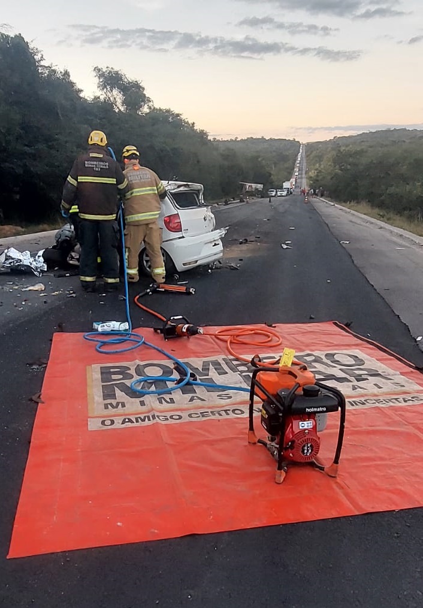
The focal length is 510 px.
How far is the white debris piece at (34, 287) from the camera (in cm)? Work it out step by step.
Endpoints: (23, 288), (45, 288)
Actual span ≈ 32.9 cm
Span in the image = 45 - 23 = 22 px
Distance from the camera = focal length * actual span / span in the image = 510 * 32.9 / 22 = 762.7 cm
